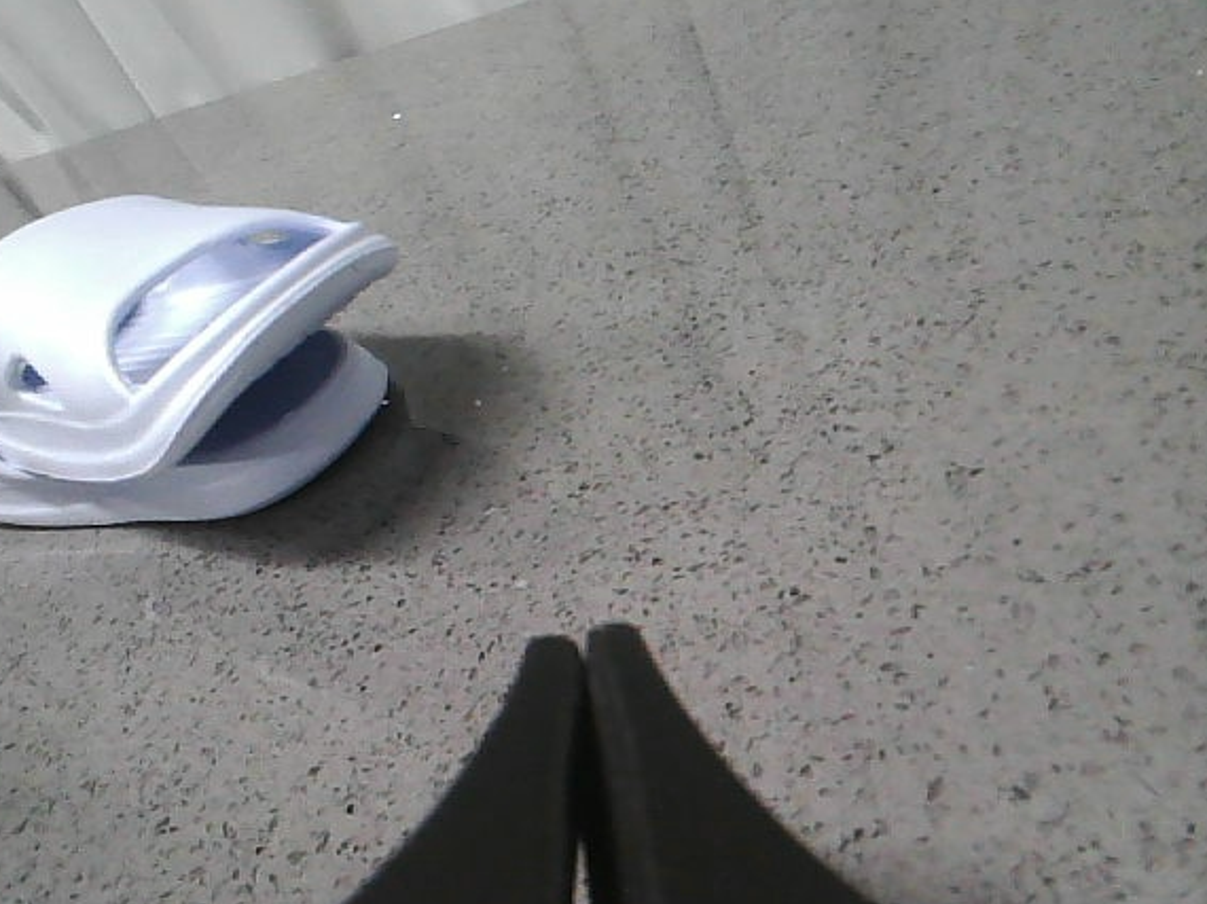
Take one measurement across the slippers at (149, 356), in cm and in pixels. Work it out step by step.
Actual size ≈ 9.9 cm
Opposite edges: (149, 197), (149, 519)
Size in the image = 519 - 197 = 322 px
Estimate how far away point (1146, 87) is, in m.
0.305
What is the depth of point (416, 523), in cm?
29.1
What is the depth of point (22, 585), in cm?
35.5
